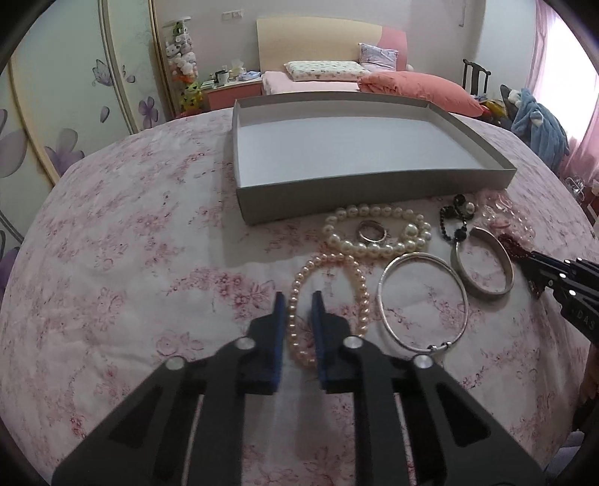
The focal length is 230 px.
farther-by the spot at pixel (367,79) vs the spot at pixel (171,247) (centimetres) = 101.6
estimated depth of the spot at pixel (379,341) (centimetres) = 11.4
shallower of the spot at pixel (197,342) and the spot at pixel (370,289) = spot at pixel (197,342)
